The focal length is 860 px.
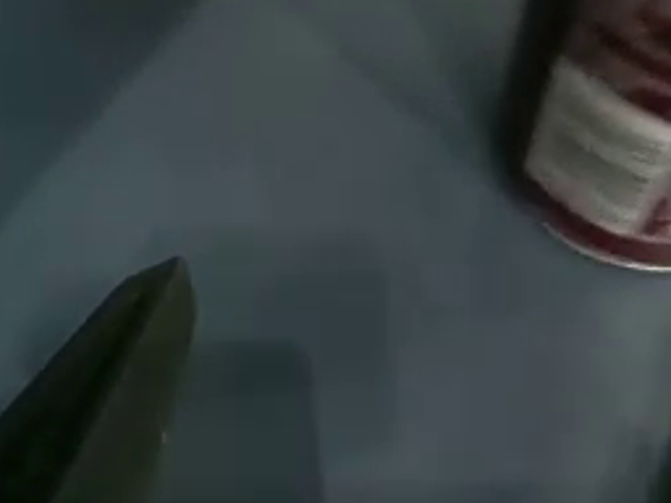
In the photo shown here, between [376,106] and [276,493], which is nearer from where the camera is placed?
[276,493]

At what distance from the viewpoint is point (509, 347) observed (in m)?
0.158

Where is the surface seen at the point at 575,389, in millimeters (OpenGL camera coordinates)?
(45, -26, -154)

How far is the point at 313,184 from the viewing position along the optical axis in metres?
0.178

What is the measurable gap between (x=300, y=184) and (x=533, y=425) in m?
0.067

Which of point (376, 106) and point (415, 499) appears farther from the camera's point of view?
point (376, 106)

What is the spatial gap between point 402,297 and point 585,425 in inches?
1.66

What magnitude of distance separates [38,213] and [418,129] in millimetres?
77

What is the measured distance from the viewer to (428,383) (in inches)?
6.11

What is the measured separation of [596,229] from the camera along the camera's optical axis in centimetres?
16.0

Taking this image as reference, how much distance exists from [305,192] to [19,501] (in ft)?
0.336

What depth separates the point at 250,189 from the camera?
0.584 feet

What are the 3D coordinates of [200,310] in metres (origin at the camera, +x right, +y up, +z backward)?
(-0.025, -0.011, -0.166)

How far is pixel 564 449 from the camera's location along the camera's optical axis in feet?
0.487

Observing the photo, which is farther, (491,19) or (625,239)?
(491,19)

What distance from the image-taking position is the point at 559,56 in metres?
0.138

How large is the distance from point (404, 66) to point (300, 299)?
0.060 metres

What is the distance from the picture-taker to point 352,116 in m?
0.185

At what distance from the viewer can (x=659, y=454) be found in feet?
0.490

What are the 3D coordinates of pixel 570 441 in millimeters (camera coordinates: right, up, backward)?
(42, -34, -149)

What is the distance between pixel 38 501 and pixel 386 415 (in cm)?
7.9
